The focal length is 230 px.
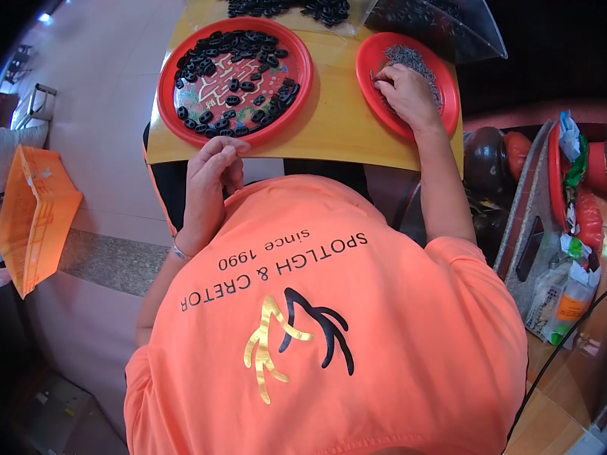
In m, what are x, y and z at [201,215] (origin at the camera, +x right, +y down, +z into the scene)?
(-0.114, -0.014, 0.243)

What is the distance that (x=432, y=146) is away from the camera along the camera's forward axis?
290mm

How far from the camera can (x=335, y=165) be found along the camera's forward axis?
43.2 centimetres

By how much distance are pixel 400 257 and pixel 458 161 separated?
0.36m

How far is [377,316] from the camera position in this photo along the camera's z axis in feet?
0.50

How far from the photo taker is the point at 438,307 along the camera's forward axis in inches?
5.75

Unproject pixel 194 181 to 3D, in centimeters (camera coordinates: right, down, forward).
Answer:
(-11.9, -5.1, 23.0)

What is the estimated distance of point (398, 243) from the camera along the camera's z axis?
19.7 cm

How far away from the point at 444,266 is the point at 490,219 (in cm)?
104.7

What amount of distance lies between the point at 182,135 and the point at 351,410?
1.220 feet

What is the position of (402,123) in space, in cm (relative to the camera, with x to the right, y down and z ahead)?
(16.6, -18.1, 34.6)

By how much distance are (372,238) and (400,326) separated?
8.3 cm

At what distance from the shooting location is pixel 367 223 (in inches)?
8.57

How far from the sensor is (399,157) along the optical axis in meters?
0.37

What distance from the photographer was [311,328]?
151 millimetres

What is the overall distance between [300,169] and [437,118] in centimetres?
28.6

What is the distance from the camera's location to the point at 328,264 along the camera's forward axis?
184 millimetres
